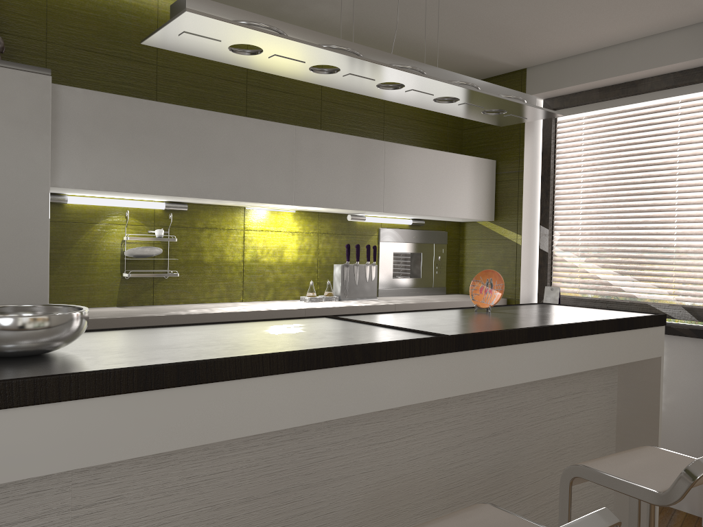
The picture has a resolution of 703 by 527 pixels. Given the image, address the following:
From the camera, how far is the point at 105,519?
1.47 metres

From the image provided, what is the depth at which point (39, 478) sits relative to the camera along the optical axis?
1.38 meters

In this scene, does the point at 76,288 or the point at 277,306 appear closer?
the point at 76,288

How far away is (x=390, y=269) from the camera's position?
4.18 meters

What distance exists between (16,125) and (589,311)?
2.59m

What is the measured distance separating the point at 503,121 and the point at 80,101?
6.04 ft

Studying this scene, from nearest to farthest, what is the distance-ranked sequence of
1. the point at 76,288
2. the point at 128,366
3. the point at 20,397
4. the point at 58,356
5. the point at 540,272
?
the point at 20,397 → the point at 128,366 → the point at 58,356 → the point at 76,288 → the point at 540,272

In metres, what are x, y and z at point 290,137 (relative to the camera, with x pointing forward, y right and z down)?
(3.26, -0.33, -0.68)

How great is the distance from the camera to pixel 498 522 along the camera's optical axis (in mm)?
1479

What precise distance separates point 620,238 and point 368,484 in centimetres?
263

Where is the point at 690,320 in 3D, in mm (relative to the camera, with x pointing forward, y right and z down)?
(3475, 1934, 323)

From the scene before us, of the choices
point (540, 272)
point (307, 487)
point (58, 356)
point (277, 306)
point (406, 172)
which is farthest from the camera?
point (540, 272)

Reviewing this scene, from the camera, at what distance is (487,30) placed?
3468mm

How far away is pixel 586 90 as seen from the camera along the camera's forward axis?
3980 mm

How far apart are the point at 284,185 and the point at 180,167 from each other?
1.91 ft

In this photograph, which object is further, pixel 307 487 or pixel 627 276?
pixel 627 276

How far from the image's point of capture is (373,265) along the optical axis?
389 cm

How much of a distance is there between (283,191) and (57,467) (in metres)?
2.20

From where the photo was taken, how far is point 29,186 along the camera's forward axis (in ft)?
7.78

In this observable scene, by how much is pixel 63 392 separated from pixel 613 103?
369cm

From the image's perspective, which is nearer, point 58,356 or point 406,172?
point 58,356

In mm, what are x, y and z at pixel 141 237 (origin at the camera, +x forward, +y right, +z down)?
(3118, -1074, -135)

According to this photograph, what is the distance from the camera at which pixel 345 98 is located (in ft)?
12.8
